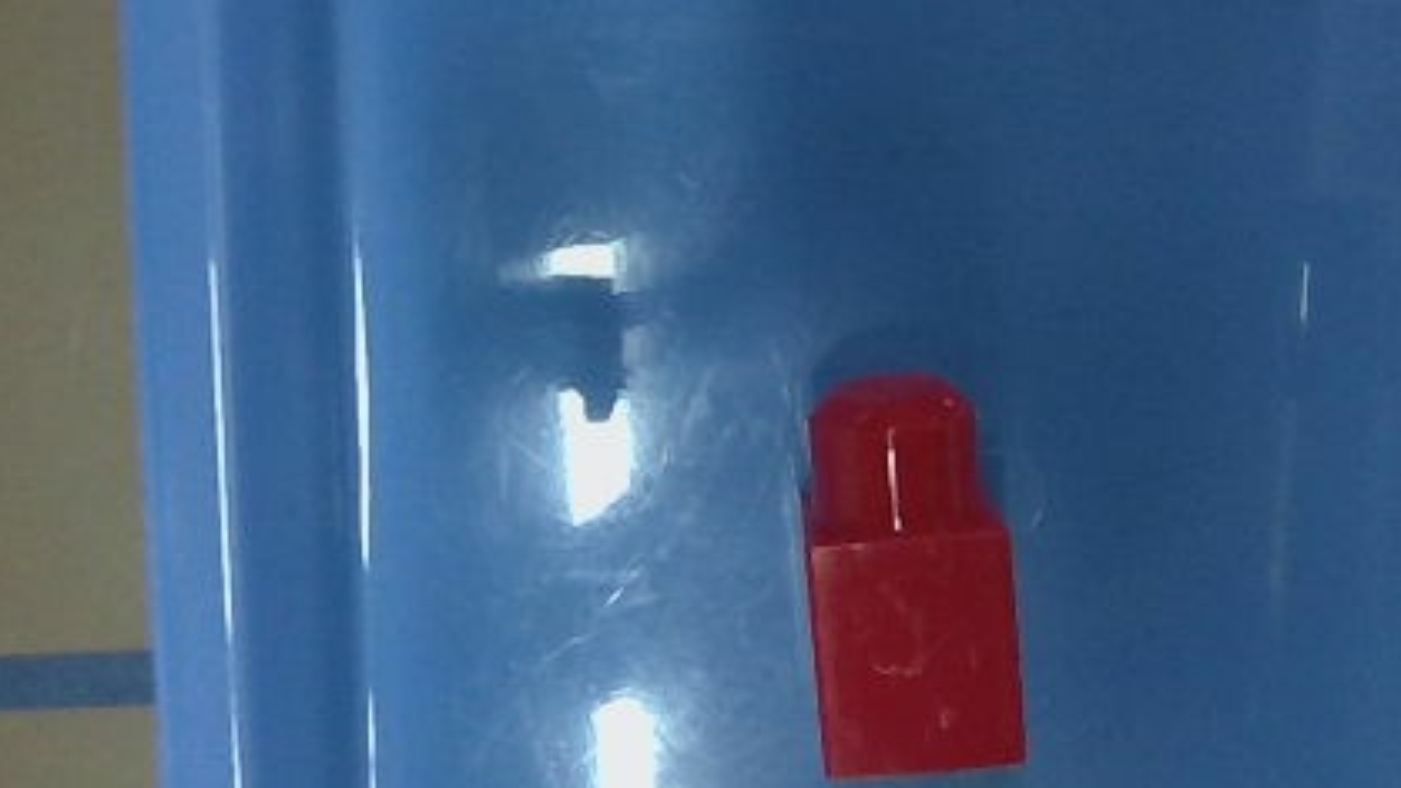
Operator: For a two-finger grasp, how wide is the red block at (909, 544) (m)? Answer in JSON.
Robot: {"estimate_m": 0.030}
